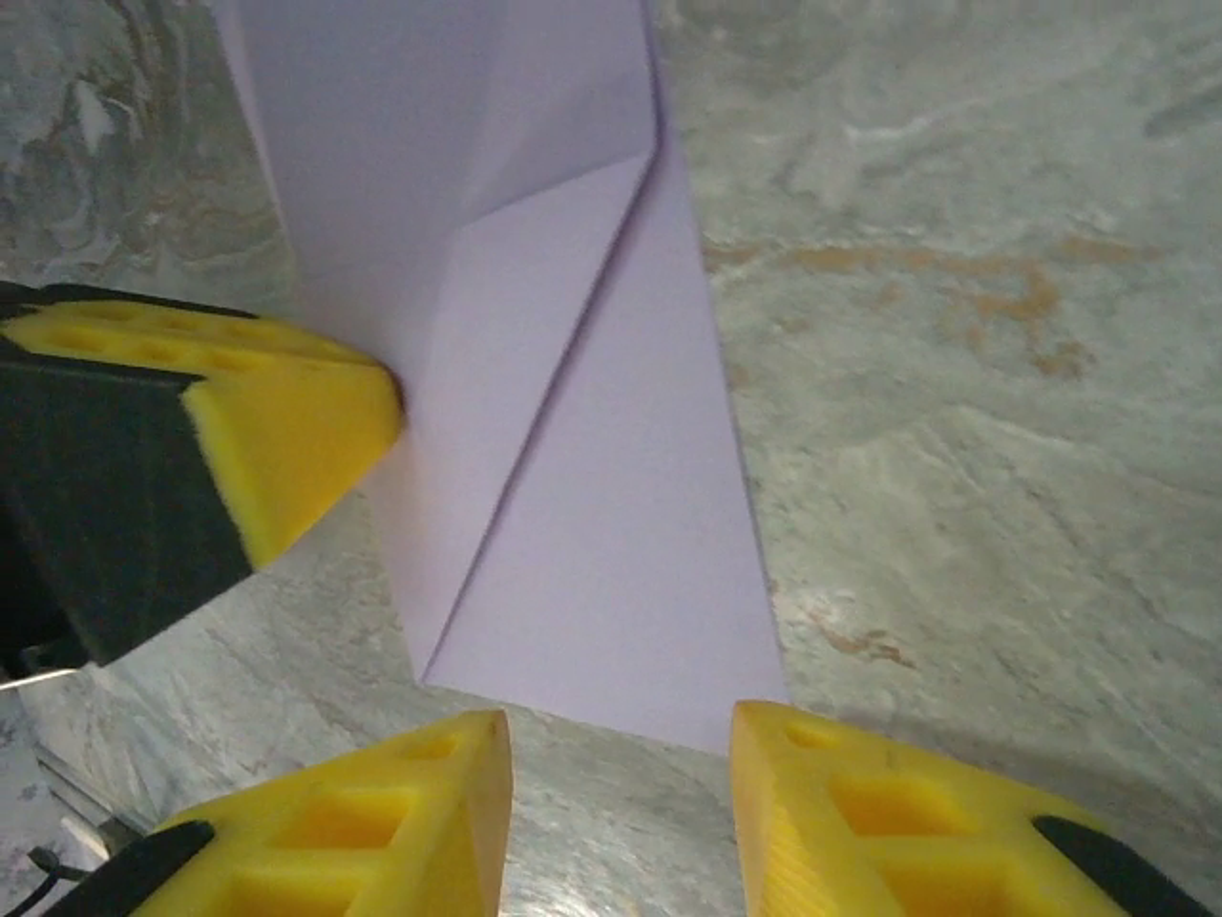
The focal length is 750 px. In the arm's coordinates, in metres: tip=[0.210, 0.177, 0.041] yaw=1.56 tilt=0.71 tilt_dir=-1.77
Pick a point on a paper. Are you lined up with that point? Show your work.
Paper: at (592, 497)
Spot straight below the gripper: (742, 643)
Offset right in the image ≈ -0.028 m
Offset up in the image ≈ 0.018 m
Image right, in the arm's axes = (cos(yaw), sin(yaw)) = (cos(1.56), sin(1.56)) = (0.011, 1.000)
Image up, in the arm's axes = (-sin(yaw), cos(yaw)) = (-1.000, 0.011)
Move = offset right × image right + offset up × image up = -0.028 × (0.011, 1.000) + 0.018 × (-1.000, 0.011) = (-0.018, -0.028) m
Target = tip + move = (0.210, 0.177) + (-0.018, -0.028) = (0.192, 0.149) m
Distance to move = √((-0.018)² + (-0.028)²) = 0.033 m
Lined up (within 0.02 m)? 0.033 ≥ 0.02, so no
